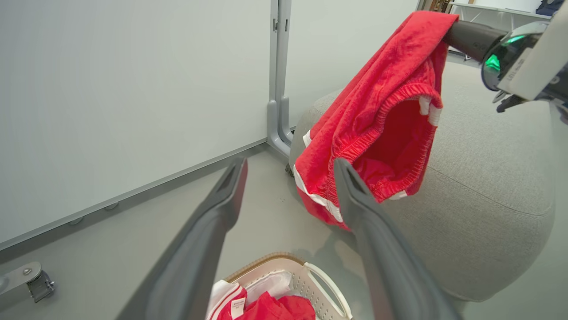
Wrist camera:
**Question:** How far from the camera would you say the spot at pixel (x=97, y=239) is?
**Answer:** Around 56.3 cm.

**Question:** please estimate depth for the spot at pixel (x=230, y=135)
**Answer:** Around 76.6 cm.

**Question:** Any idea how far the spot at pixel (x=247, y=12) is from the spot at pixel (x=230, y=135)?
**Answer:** Around 38.1 cm.

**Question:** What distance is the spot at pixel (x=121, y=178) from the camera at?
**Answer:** Around 58.3 cm.

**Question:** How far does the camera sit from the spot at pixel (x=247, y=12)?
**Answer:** Around 59.9 cm.

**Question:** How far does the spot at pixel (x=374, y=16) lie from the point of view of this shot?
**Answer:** Around 98.7 cm.

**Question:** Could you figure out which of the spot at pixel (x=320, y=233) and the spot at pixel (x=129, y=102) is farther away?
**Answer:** The spot at pixel (x=320, y=233).

